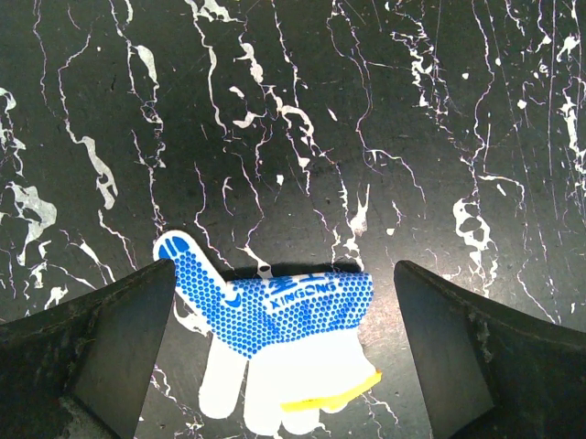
Going by depth from the camera, is the point at 584,315 the nearer one relative to the point at 205,18?
A. Yes B. No
B
Figure out whether the point at 190,234 or the point at 150,316 is nearer the camera.
A. the point at 150,316 B. the point at 190,234
A
Estimate the distance between the camera and the point at 480,75.
A. 40 centimeters B. 26 centimeters C. 17 centimeters D. 60 centimeters
B
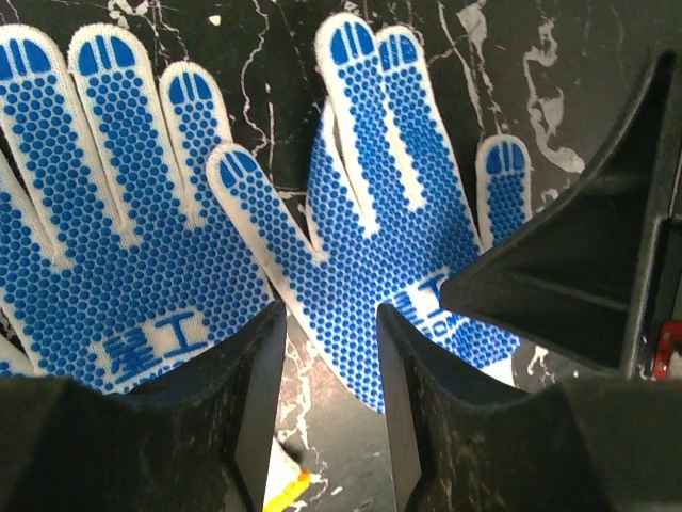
Figure out whether the point at 629,46 or the point at 49,292 is nearer the camera.
A. the point at 49,292 B. the point at 629,46
A
Estimate the distance between the camera and the point at 241,61.
A. 9 centimeters B. 18 centimeters C. 25 centimeters D. 13 centimeters
B
